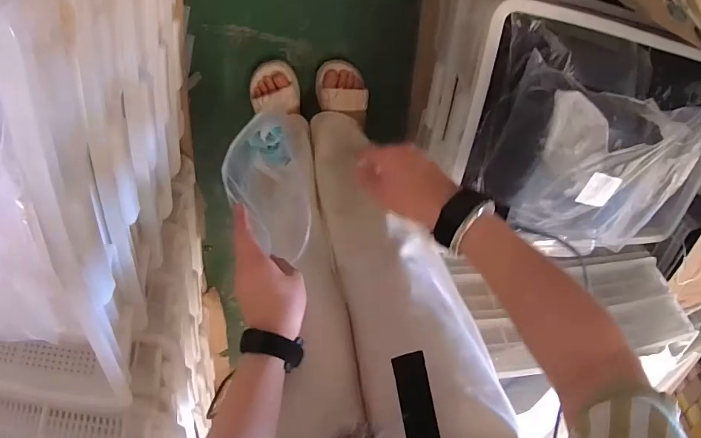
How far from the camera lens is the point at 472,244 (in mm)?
387

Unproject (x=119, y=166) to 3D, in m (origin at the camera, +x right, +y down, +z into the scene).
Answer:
(-0.203, -0.044, 0.362)

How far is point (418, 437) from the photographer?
1.265ft

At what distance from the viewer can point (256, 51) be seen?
81.6 cm

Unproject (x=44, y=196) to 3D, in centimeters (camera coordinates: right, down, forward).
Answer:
(-17.2, -0.9, 21.6)

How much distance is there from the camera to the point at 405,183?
42.9 cm

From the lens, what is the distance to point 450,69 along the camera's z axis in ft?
2.101

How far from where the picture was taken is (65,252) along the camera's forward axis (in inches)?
9.85

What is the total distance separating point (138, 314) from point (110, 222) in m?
0.118

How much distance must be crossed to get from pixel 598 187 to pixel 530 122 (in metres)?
0.138

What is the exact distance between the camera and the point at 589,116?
451 millimetres

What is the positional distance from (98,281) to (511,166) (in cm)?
46.7

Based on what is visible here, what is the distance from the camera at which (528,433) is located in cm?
51.8

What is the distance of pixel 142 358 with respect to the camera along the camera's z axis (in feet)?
1.607

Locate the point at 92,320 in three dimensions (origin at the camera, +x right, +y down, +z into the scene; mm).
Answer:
(-200, 86, 313)
